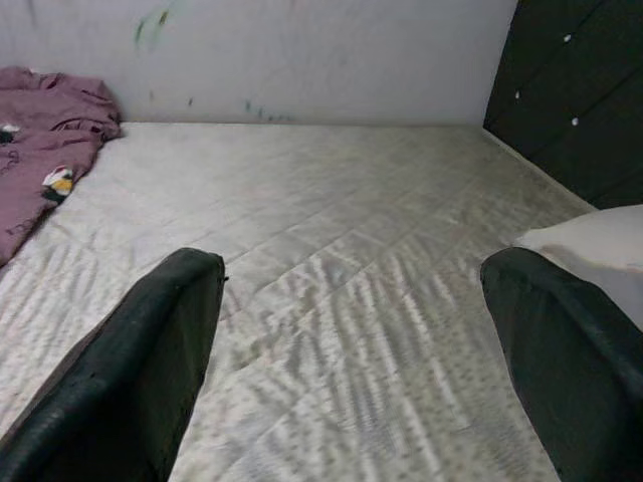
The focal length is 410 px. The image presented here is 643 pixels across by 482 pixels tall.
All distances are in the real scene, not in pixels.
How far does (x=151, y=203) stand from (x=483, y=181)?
82.5cm

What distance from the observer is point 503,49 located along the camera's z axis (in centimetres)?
129.6

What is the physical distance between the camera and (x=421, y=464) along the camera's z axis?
45.8cm

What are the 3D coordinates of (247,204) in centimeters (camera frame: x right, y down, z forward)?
(-16.7, -7.5, 90.3)

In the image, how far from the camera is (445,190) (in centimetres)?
102.0

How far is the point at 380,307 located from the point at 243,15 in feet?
3.19

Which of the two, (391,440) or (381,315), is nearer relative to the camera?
(391,440)

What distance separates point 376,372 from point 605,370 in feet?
1.71

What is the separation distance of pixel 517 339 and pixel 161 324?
0.07 meters

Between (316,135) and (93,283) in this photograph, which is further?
(316,135)

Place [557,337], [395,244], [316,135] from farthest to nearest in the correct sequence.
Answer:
[316,135]
[395,244]
[557,337]

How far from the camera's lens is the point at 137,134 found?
1191 mm

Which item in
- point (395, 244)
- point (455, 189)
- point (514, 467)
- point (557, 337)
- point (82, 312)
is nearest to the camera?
point (557, 337)

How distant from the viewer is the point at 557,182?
1.09 meters

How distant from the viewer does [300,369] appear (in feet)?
1.82

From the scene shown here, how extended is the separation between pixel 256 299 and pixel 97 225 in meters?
0.39

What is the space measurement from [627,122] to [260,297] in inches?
34.68

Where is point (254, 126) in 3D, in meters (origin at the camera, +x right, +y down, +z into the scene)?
(-0.219, -0.360, 1.303)

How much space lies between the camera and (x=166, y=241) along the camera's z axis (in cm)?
77.5

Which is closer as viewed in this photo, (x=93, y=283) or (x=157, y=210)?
(x=93, y=283)

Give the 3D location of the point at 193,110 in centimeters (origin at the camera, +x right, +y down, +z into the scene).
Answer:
(-41.5, -40.8, 130.0)

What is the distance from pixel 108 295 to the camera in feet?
2.13

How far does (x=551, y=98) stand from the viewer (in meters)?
1.11
